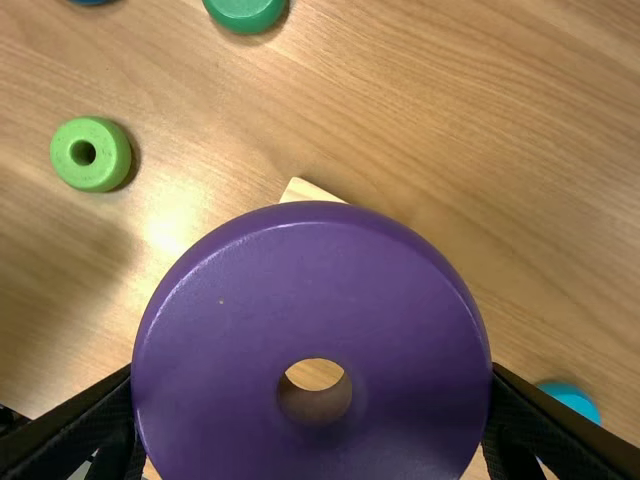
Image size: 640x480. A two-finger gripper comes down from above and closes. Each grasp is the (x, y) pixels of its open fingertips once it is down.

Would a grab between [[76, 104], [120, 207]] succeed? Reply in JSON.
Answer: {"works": true}

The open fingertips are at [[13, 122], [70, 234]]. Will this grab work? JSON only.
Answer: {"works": false, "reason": "misses"}

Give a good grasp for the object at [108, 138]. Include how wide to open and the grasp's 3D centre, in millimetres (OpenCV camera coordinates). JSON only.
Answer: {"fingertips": [[92, 207], [105, 104]], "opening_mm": 74, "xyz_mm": [-156, -62, 279]}

